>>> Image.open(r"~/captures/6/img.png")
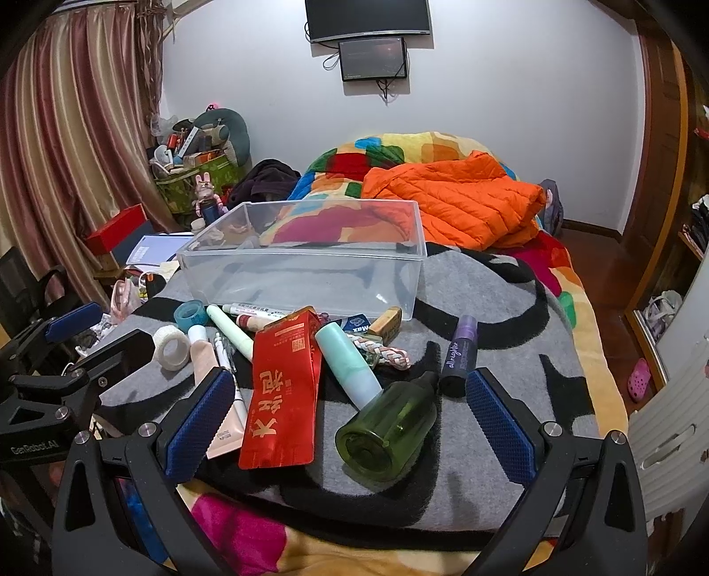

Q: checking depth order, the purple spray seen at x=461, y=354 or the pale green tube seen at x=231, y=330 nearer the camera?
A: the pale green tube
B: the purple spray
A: B
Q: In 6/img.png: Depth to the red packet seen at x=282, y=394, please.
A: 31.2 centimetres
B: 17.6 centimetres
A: B
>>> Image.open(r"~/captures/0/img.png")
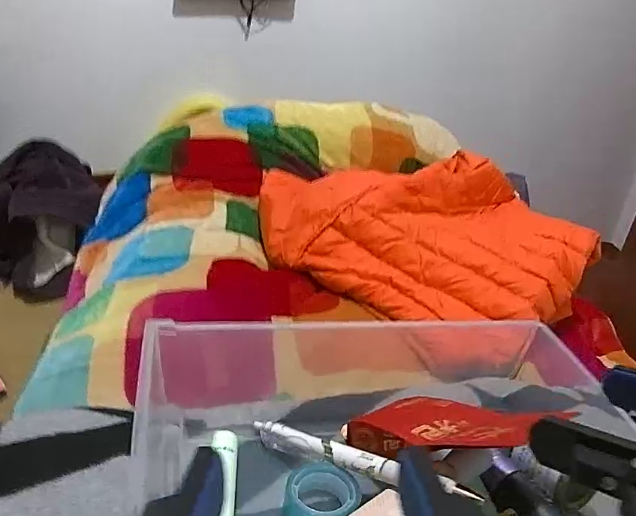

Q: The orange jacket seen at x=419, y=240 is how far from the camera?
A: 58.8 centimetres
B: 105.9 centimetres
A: A
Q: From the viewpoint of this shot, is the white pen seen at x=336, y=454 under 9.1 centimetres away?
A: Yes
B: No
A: B
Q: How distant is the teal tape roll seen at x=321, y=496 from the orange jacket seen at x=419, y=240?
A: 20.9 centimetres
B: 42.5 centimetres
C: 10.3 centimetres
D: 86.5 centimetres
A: B
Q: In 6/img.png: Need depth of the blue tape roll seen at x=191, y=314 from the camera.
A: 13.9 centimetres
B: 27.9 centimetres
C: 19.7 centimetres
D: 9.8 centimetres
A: B
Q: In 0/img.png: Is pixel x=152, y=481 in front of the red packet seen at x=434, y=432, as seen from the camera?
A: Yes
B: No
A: A
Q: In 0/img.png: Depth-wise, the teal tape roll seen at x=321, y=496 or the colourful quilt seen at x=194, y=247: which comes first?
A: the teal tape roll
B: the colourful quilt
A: A
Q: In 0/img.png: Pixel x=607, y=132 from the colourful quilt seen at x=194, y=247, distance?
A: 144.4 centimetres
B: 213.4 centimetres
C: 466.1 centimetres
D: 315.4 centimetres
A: B
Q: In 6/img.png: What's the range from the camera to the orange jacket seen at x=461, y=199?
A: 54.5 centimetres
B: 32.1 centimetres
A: A
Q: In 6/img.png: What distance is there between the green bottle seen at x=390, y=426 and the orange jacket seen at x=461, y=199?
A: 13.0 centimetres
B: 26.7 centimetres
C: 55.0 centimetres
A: C
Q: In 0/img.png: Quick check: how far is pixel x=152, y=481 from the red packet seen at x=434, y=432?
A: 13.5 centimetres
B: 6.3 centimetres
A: A
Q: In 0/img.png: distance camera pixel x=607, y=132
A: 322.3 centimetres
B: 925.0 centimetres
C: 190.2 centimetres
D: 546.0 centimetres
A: C
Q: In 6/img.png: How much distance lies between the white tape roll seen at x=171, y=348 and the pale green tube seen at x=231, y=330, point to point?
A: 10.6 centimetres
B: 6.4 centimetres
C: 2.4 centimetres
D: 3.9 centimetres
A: B
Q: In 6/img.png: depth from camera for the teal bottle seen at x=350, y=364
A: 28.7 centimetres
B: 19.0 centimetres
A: B
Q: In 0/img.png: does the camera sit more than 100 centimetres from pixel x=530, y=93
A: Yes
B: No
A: A
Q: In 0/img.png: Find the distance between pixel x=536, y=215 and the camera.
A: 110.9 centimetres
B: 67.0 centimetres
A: B
